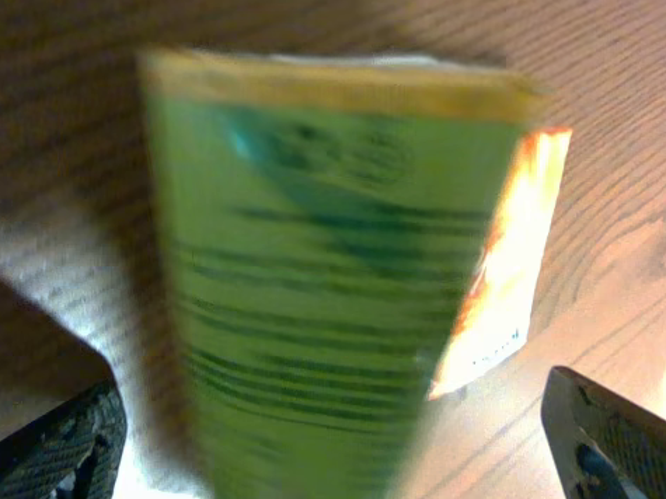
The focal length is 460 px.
Operator: Camera-to-pixel [544, 170] range?
(A) 11 inches (B) 3 inches (C) 7 inches (D) 4 inches
Robot: (C)
Operator: Which of the two, pixel [199, 393] or pixel [644, 153], is further from the camera?
(A) pixel [644, 153] (B) pixel [199, 393]
Robot: (A)
Operator: Give the depth of pixel [648, 222] relative to the camera.
(A) 10 inches (B) 5 inches (C) 21 inches
Robot: (A)
